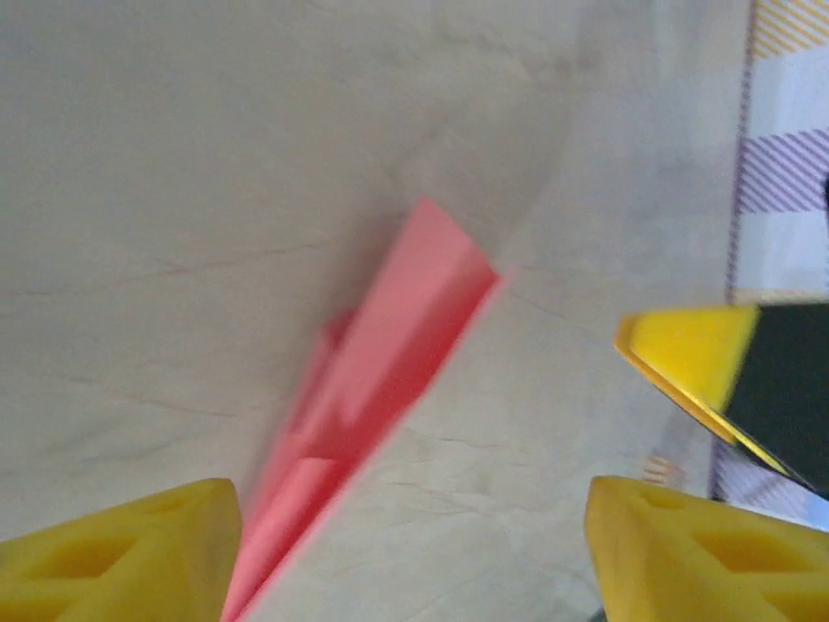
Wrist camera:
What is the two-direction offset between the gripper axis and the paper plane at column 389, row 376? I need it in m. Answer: 0.008 to the left and 0.047 down
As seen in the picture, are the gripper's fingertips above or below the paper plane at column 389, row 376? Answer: below
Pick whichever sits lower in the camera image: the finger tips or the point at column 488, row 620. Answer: the point at column 488, row 620
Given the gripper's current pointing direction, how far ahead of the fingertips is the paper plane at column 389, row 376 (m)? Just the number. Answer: 0.114
